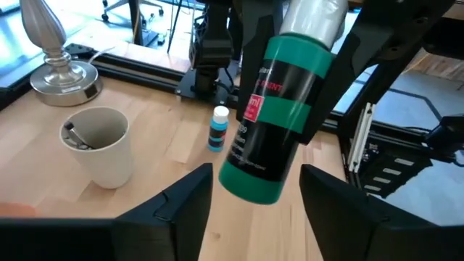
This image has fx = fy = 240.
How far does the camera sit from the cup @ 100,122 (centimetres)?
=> 35.2
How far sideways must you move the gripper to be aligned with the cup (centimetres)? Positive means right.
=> -21.3
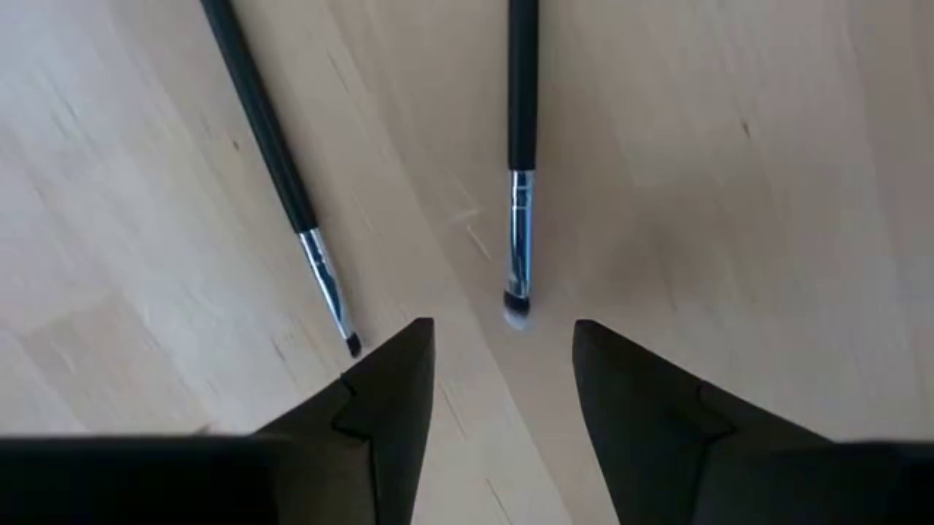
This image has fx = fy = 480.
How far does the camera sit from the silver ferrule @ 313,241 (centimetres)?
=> 12.0
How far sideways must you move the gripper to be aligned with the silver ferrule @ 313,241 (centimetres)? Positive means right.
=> -4.9
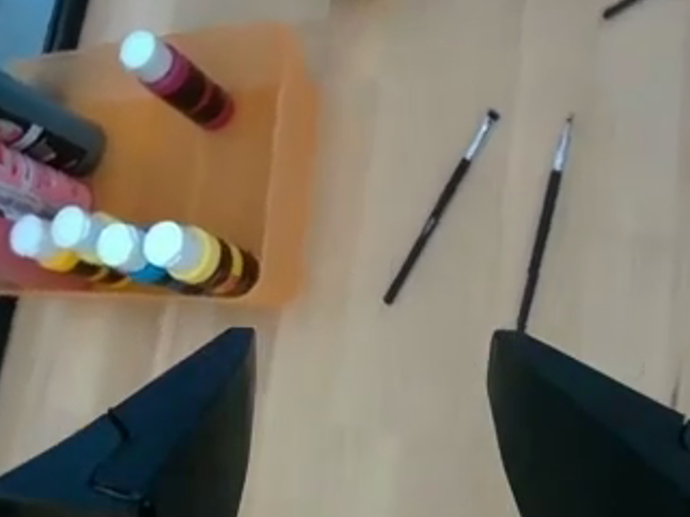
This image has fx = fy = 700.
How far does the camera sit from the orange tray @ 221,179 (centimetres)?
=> 51.7
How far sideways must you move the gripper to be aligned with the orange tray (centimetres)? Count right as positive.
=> -7.5
